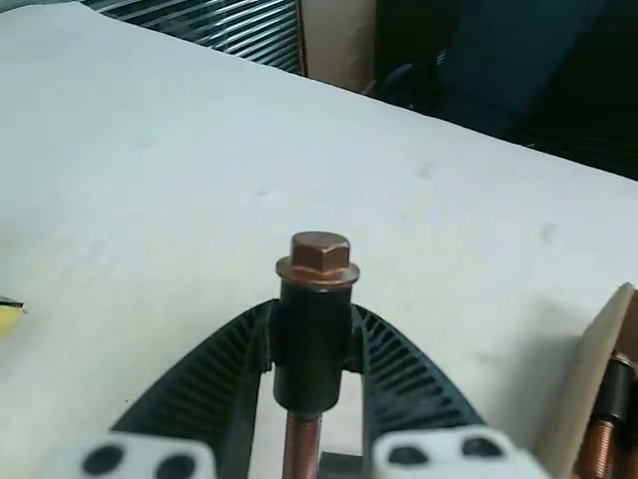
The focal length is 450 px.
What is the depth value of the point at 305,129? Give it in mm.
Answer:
461 millimetres
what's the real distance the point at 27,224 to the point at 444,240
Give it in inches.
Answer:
12.2 inches
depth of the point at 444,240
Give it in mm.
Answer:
342 millimetres
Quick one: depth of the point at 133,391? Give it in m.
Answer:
0.239 metres
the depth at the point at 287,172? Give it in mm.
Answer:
400 millimetres
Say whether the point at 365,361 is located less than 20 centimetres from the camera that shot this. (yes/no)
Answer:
yes
